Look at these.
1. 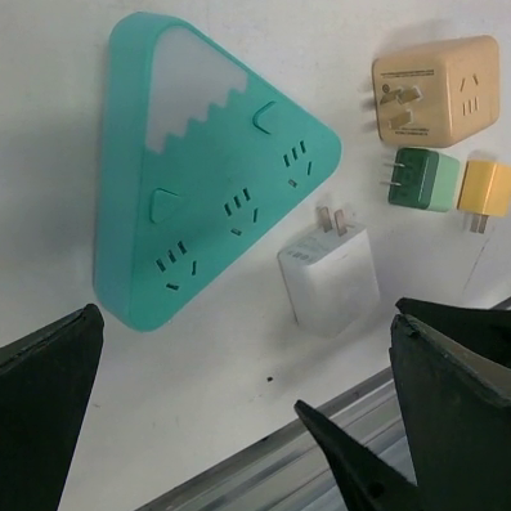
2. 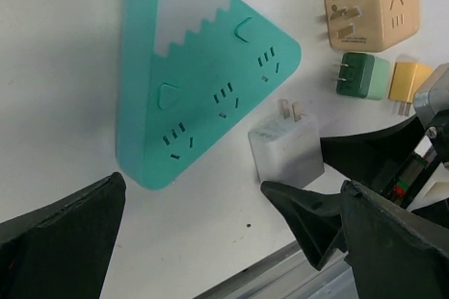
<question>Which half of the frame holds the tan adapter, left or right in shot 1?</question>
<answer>Right.</answer>
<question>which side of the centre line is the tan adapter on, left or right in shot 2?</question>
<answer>Right.</answer>
